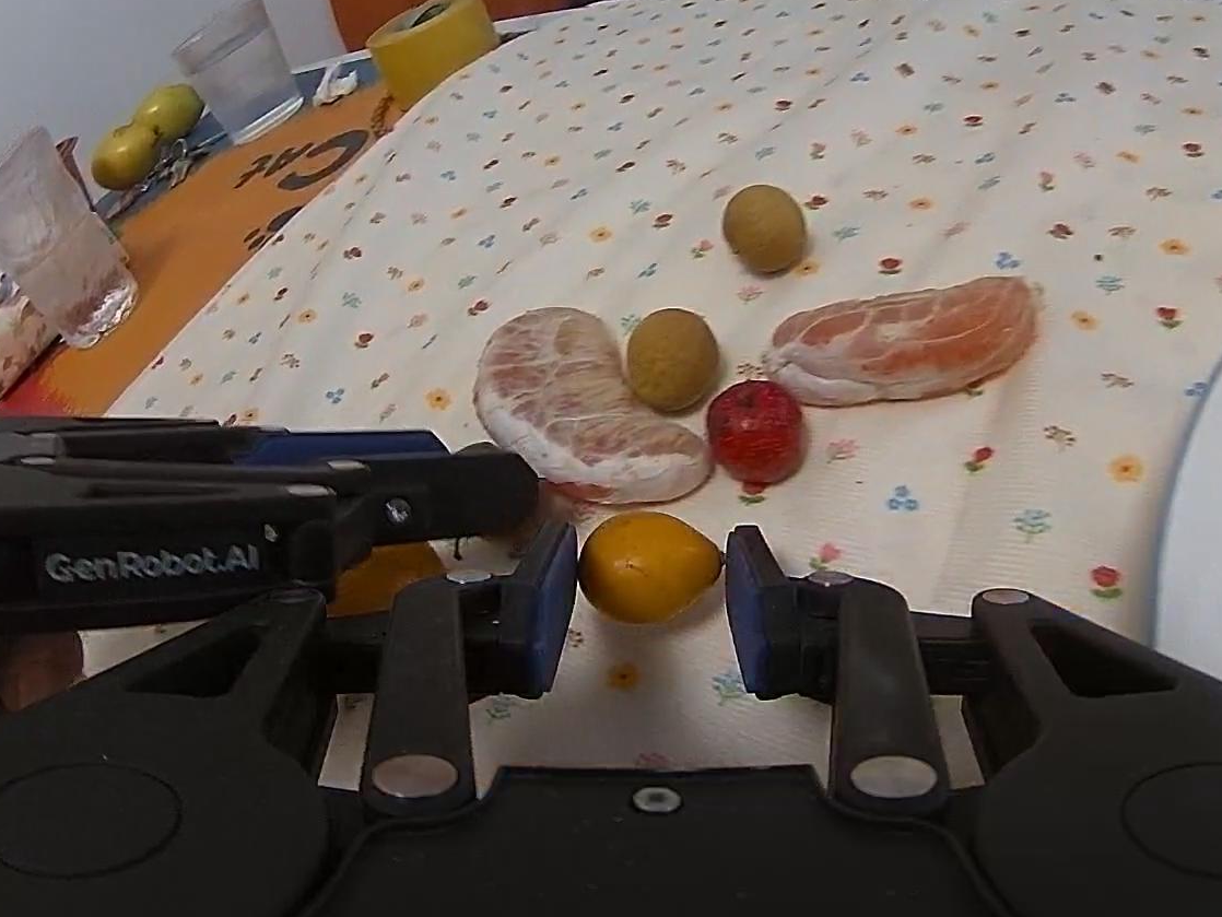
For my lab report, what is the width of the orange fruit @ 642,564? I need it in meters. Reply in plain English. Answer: The estimated width of the orange fruit @ 642,564 is 0.022 m.
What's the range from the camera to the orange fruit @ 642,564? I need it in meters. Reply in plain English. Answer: The distance from the camera to the orange fruit @ 642,564 is 0.137 m.
